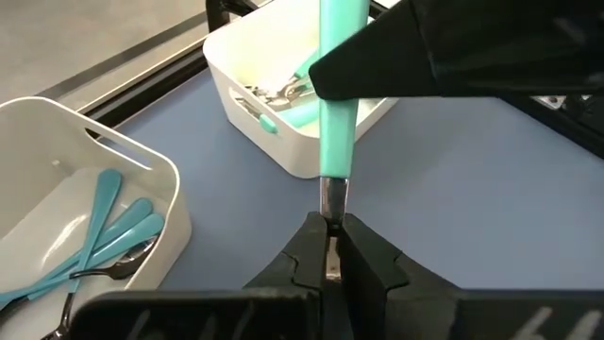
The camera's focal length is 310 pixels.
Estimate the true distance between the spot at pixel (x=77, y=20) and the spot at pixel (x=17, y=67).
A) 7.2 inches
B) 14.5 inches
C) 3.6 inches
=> B
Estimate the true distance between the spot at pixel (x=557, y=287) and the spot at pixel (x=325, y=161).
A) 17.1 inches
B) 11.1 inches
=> B
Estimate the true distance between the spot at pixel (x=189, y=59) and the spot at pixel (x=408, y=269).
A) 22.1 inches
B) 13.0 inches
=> B
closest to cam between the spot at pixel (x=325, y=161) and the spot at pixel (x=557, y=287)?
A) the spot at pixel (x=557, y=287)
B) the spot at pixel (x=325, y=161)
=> B
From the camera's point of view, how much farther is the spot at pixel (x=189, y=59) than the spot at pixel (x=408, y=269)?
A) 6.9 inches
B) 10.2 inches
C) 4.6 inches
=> B
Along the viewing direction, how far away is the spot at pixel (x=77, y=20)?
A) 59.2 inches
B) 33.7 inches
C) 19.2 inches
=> A
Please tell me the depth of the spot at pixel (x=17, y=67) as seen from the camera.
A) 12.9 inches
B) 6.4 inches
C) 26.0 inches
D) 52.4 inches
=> D
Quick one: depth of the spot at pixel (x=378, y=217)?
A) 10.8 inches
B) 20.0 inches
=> A
